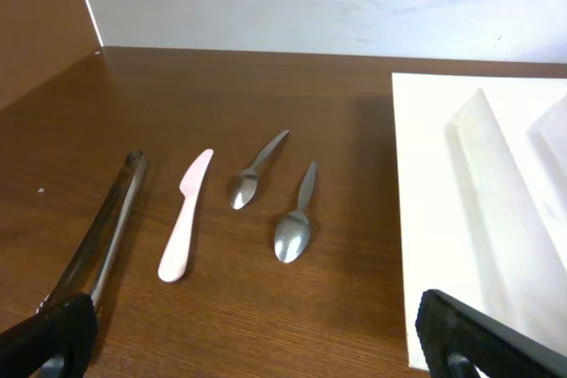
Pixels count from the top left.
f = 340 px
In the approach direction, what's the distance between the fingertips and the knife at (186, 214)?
The gripper's remaining advance to be level with the knife at (186, 214) is 20.0 centimeters.
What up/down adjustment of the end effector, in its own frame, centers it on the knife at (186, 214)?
The gripper's vertical error to the knife at (186, 214), expressed in its own frame, is 8.6 centimeters down.
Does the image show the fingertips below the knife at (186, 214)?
Yes.
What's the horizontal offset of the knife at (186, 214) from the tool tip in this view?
The lateral shift required before the jaws line up with the knife at (186, 214) is 6.7 centimeters to the left.
